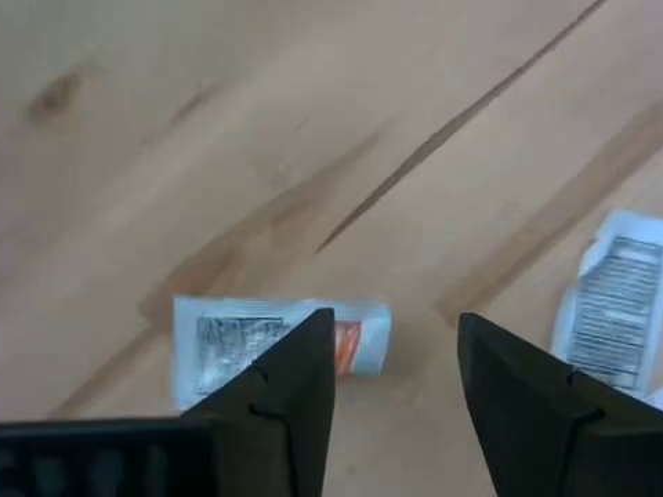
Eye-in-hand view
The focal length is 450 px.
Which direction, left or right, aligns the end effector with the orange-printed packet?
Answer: Left
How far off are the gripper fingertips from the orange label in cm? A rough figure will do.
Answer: About 2 cm
